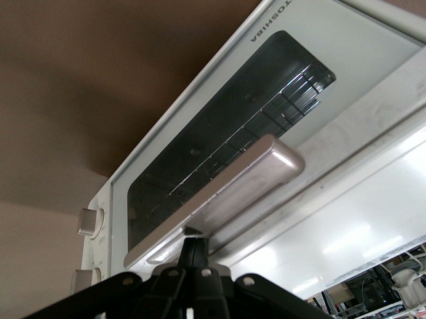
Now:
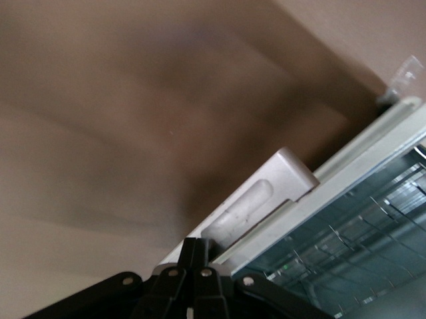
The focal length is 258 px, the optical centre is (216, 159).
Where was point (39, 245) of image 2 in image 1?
out of view
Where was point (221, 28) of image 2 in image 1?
out of view
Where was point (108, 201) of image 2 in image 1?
out of view
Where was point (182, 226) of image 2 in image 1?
[79, 138]
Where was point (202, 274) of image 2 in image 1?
on the gripper
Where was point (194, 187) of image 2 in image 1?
[81, 86]
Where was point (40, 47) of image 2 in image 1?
out of view
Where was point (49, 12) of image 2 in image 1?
out of view
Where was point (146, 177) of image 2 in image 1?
[13, 65]
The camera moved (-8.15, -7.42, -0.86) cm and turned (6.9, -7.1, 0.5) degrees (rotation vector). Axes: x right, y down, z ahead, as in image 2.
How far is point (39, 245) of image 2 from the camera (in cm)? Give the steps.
In image 1: out of view, so can't triangulate
Depth by eye ≈ 30.9 cm
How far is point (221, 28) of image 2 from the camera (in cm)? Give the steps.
In image 1: out of view, so can't triangulate
Depth by eye ≈ 19.4 cm
